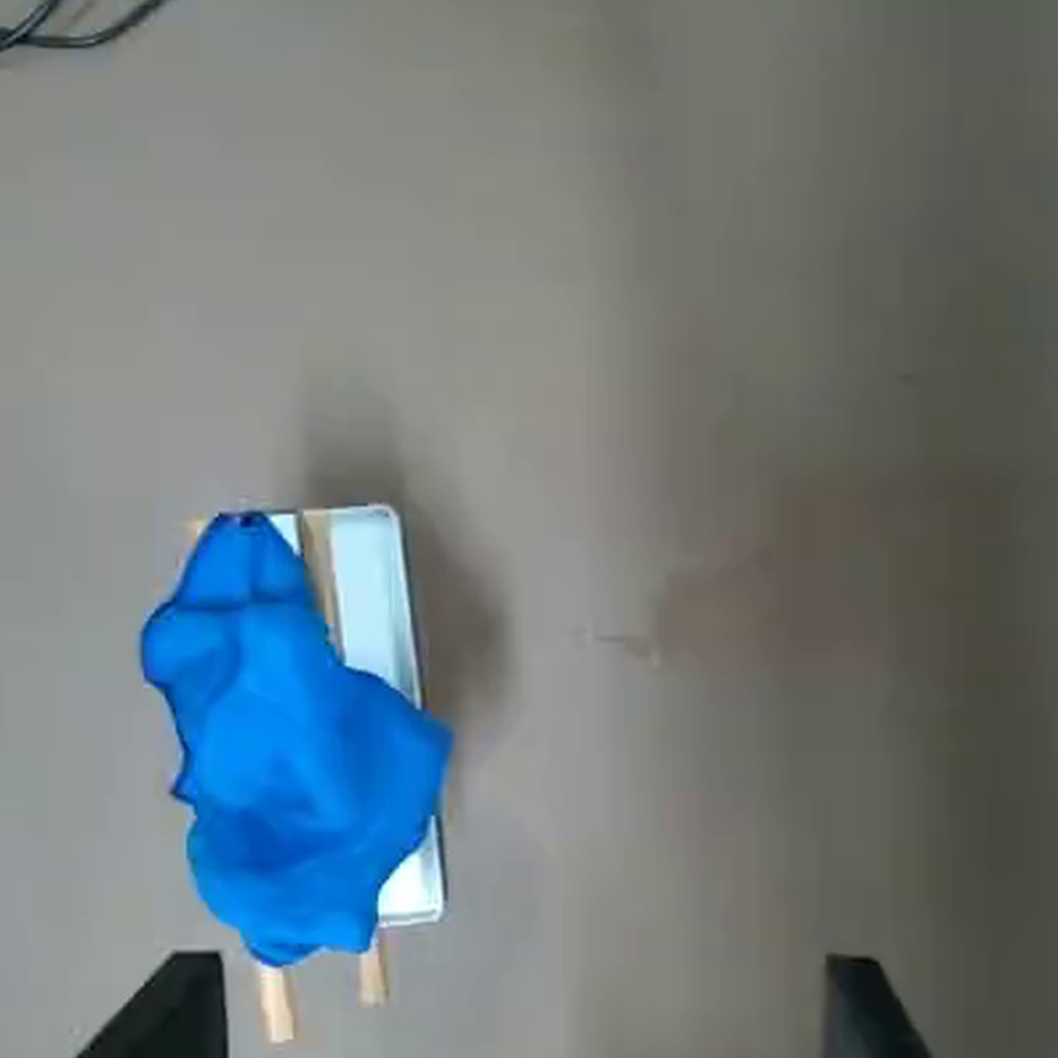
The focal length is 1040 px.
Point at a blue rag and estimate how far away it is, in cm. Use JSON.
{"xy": [310, 771], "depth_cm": 43.4}
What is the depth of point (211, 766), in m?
0.44
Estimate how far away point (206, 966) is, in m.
0.15
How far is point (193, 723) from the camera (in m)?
0.44
